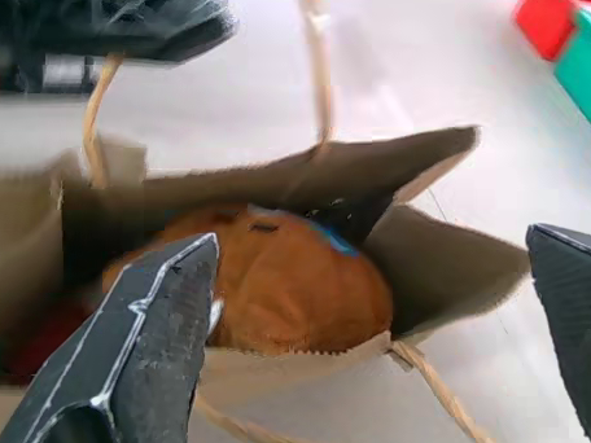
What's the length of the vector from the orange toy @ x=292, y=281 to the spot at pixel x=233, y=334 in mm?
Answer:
33mm
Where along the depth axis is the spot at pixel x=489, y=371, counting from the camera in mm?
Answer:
315mm
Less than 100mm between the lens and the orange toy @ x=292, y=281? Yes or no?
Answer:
No
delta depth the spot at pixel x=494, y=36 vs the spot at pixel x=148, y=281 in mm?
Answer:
525mm
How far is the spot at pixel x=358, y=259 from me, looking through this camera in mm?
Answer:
247mm
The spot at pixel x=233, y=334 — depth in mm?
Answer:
219mm
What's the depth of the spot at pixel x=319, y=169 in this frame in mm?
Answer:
252mm
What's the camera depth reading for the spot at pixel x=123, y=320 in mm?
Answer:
69mm
